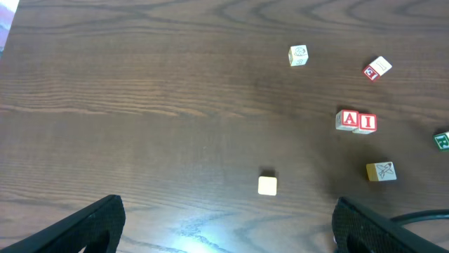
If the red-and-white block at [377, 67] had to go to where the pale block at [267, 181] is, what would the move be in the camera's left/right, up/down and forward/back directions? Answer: 21.4cm left; 20.6cm down; 3.2cm back
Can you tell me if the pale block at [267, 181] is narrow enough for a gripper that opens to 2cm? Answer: No
